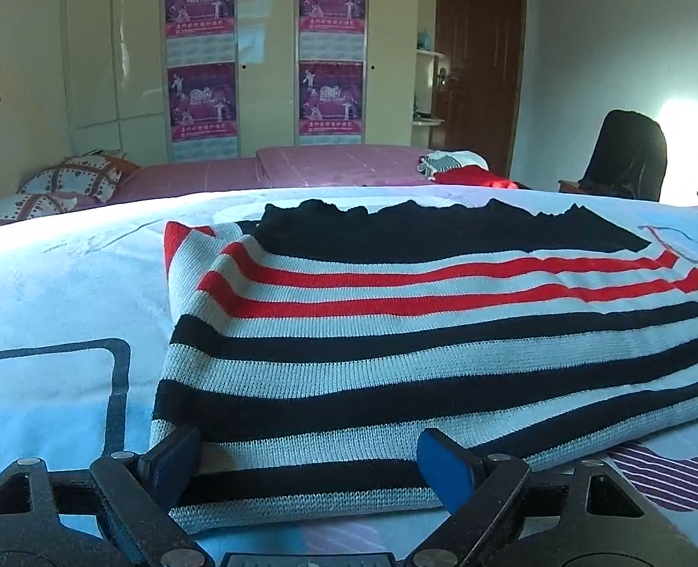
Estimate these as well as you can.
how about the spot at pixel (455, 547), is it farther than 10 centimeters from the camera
nope

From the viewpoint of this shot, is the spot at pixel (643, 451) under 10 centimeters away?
nope

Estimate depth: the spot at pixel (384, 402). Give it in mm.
165 millimeters

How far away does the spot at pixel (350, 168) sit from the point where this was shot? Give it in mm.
1578 millimeters

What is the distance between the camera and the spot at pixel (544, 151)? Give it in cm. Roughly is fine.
321 centimeters

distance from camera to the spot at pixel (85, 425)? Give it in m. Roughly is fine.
0.16 meters

